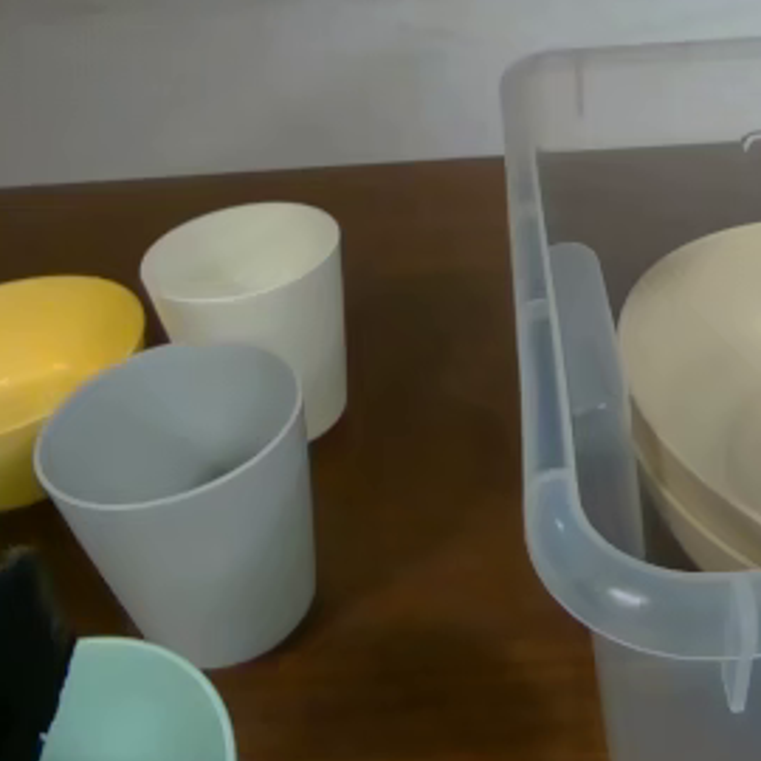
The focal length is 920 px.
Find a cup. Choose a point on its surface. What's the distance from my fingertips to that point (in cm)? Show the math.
Where the fingertips would meet: at (499, 594), depth ~ 9.5 cm
Cup: at (170, 449), depth ~ 29.9 cm
Ahead = object depth - fingertip depth = 29.9 - 9.5 = 20.4 cm
Right of the fingertips ~ -11.0 cm
Down from the fingertips ~ 2.5 cm
Distance = sqrt(ahead**2 + right**2 + down**2) = sqrt(20.4**2 + (-11.0)**2 + 2.5**2) = 23.3 cm
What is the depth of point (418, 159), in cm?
63.6
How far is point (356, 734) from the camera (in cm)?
26.7
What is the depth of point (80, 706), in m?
0.20
